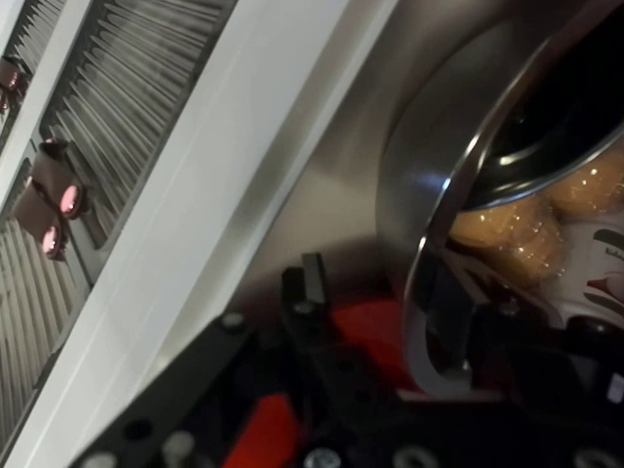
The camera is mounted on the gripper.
the surface at (99, 450) depth (from camera): 7.8 centimeters
the surface at (184, 248)/the surface at (556, 247) closer to camera: the surface at (184, 248)
Euclidean the surface at (99, 450)–the surface at (209, 363): 2.8 centimeters
depth at the surface at (13, 26): 52.9 centimeters
nearer item, the surface at (8, 44) vs the surface at (89, 136): the surface at (89, 136)
